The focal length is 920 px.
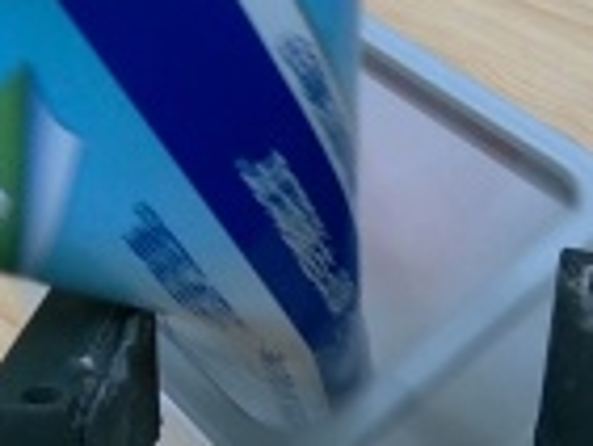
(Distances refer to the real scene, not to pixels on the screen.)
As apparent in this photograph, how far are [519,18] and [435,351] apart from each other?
0.250 meters

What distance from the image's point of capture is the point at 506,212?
153mm

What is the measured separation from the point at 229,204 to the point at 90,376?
0.022 m

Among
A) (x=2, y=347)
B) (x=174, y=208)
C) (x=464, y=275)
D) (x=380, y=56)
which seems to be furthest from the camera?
(x=2, y=347)

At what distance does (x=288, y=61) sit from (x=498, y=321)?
6.8 centimetres

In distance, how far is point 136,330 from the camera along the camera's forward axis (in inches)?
3.36

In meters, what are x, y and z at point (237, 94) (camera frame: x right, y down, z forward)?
(-0.005, -0.011, 0.081)

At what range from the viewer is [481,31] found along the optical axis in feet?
1.138

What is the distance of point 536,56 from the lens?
0.336 metres

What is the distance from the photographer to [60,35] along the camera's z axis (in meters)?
0.074

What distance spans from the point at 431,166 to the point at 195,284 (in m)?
0.096

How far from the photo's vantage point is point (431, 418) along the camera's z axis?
124 mm

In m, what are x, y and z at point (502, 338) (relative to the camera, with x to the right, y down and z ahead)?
(0.030, 0.017, 0.132)

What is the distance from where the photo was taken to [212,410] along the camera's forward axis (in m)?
0.122

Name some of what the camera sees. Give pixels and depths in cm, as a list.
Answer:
- tube [86,39]: 7.5 cm

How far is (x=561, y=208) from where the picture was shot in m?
0.149

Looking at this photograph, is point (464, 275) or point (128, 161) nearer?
point (128, 161)
